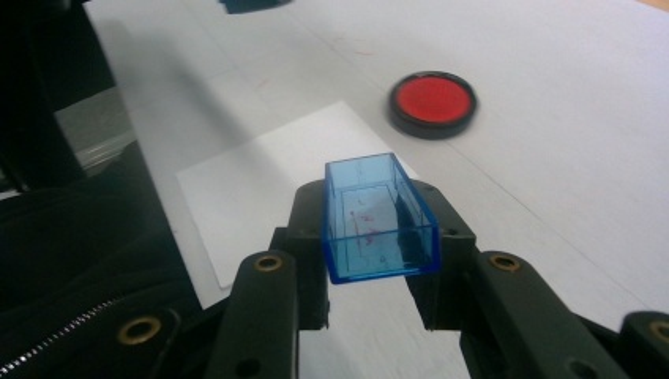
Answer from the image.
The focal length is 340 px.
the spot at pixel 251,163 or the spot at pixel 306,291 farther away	The spot at pixel 251,163
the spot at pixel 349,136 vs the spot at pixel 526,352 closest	The spot at pixel 526,352
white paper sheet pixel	284,169
